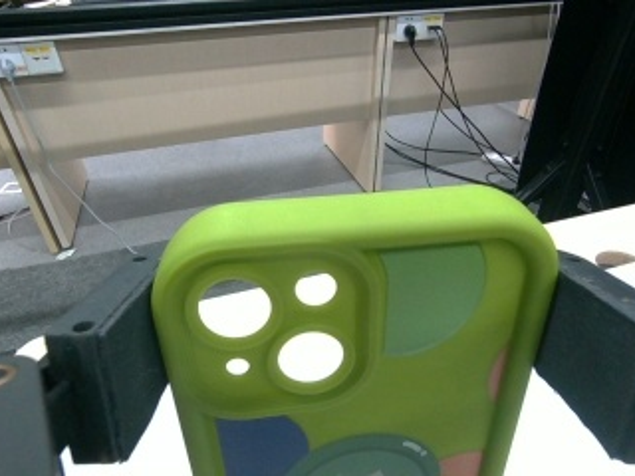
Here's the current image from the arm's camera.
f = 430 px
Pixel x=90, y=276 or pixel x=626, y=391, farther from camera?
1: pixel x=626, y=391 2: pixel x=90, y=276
2
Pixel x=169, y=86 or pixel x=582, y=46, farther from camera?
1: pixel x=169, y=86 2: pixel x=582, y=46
1
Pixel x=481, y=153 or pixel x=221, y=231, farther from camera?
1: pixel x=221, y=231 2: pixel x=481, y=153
2
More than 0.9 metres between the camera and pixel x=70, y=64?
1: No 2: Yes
2
